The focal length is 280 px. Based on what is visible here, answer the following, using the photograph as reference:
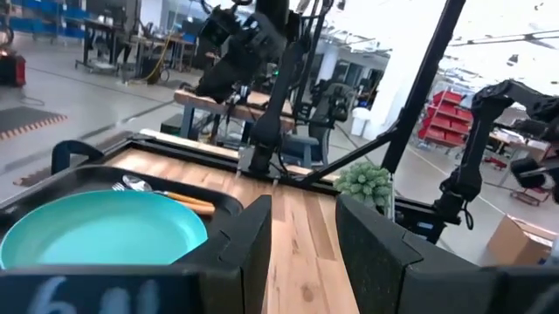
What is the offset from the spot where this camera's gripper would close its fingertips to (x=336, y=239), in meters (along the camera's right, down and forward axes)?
(0.113, 0.159, 0.521)

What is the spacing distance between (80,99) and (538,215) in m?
6.453

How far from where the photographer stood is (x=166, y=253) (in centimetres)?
44.1

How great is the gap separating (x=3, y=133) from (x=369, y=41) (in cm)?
504.7

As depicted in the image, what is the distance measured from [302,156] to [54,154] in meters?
1.615

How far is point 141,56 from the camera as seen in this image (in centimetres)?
522.7

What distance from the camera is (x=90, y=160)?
24.94 inches

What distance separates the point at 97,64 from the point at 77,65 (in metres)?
0.347

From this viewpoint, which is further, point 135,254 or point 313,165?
point 313,165

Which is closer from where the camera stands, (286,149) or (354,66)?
(286,149)

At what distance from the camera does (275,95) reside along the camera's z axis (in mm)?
767

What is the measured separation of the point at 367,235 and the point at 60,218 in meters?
0.512

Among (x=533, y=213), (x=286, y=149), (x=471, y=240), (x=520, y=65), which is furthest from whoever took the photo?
(x=520, y=65)

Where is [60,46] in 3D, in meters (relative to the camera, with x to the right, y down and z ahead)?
(-4.170, -2.137, 5.281)

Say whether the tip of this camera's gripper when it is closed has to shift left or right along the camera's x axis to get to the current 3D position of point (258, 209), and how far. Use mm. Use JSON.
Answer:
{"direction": "left", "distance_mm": 18}

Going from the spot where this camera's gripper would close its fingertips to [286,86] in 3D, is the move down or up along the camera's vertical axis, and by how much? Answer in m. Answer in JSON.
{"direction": "up", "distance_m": 0.215}

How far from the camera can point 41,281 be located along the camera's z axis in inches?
1.37

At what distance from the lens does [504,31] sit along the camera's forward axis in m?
4.520

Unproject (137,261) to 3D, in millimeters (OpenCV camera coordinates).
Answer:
(-212, 150, 413)

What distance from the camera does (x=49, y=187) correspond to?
498mm

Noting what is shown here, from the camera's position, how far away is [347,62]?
503.1cm

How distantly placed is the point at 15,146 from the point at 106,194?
254.2 centimetres

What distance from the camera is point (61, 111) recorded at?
3.178 meters

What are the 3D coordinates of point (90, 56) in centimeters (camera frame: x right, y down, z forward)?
(-354.6, -192.1, 519.0)

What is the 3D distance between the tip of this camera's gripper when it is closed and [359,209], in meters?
0.024

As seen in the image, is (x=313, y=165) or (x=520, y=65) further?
(x=520, y=65)

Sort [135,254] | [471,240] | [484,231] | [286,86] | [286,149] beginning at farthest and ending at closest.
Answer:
[484,231]
[471,240]
[286,149]
[286,86]
[135,254]
